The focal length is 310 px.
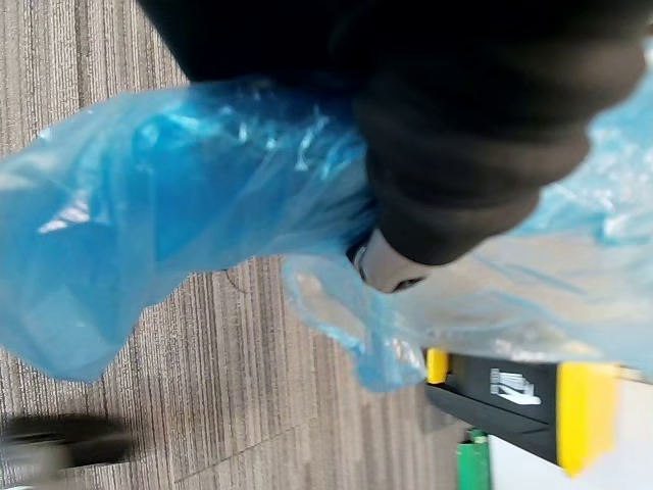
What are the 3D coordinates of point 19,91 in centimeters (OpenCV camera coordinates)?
(-42.0, -21.9, 40.1)

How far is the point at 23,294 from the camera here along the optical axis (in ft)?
0.248

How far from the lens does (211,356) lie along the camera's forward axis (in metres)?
0.566

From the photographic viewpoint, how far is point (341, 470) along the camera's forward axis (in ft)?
2.547

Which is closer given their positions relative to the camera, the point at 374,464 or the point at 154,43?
the point at 154,43

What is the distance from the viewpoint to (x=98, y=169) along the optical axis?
2.80 inches

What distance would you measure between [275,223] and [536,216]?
0.327 ft

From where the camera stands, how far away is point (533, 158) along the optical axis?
0.051 meters

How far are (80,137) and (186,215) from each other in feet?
0.101

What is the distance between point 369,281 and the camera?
0.346 ft

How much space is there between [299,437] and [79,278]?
2.415ft

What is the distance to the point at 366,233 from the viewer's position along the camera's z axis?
0.337ft

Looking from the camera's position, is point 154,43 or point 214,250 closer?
point 214,250

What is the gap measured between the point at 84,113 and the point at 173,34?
0.037m

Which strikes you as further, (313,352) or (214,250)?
(313,352)

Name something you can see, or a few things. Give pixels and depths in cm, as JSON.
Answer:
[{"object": "blue bag", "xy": [174, 193], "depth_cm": 7.6}]

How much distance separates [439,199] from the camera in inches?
2.38

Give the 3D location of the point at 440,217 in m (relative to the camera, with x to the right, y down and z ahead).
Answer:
(0.022, -0.008, 0.064)
